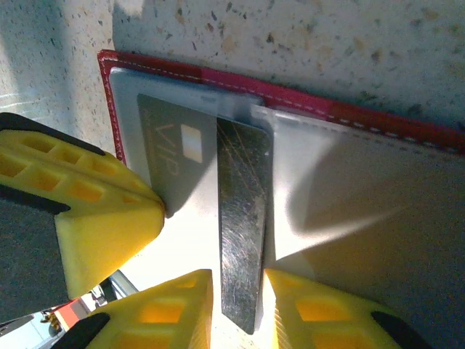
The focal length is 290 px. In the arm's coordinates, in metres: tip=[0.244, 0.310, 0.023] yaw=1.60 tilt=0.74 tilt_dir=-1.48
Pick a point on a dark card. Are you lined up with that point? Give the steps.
Dark card: pixel (243, 203)
Spot straight below the gripper: (249, 273)
Offset right in the image ≈ -0.002 m
Offset up in the image ≈ 0.028 m
Image right, in the arm's axes = (cos(yaw), sin(yaw)) = (cos(1.60), sin(1.60)) = (-0.029, 1.000)
Image up, in the arm's axes = (-sin(yaw), cos(yaw)) = (-1.000, -0.029)
Move = offset right × image right + offset up × image up = -0.002 × (-0.029, 1.000) + 0.028 × (-1.000, -0.029) = (-0.028, -0.003) m
New position = tip + move = (0.244, 0.310) + (-0.028, -0.003) = (0.216, 0.307) m
Distance to move = √((-0.028)² + (-0.003)²) = 0.028 m
Lined up (within 0.02 m)? 0.028 ≥ 0.02, so no
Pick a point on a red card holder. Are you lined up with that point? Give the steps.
Red card holder: pixel (378, 122)
Spot straight below the gripper: (249, 273)
Offset right in the image ≈ 0.028 m
Offset up in the image ≈ 0.057 m
Image right, in the arm's axes = (cos(yaw), sin(yaw)) = (cos(1.60), sin(1.60)) = (-0.029, 1.000)
Image up, in the arm's axes = (-sin(yaw), cos(yaw)) = (-1.000, -0.029)
Move = offset right × image right + offset up × image up = 0.028 × (-0.029, 1.000) + 0.057 × (-1.000, -0.029) = (-0.058, 0.026) m
New position = tip + move = (0.244, 0.310) + (-0.058, 0.026) = (0.186, 0.336) m
Distance to move = √((-0.058)² + 0.026²) = 0.064 m
Lined up (within 0.02 m)? 0.064 ≥ 0.02, so no
